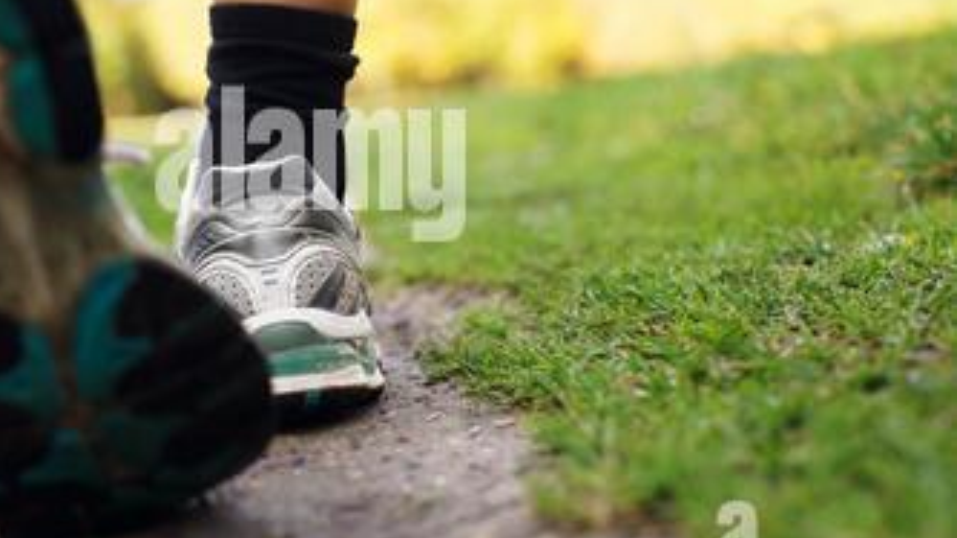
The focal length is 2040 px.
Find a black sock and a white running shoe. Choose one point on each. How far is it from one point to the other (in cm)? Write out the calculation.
Black sock: pixel (280, 81), depth ≈ 89.7 cm
White running shoe: pixel (285, 277), depth ≈ 86.0 cm
Gap across the image ≈ 8.5 cm
Depth gap = 89.7 - 86.0 = 3.7 cm
Total distance = √(gap across the image² + depth gap²) = √(8.5² + 3.7²) = 9.3 cm
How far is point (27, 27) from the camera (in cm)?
65.3
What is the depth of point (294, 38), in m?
0.896
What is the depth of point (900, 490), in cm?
63.6
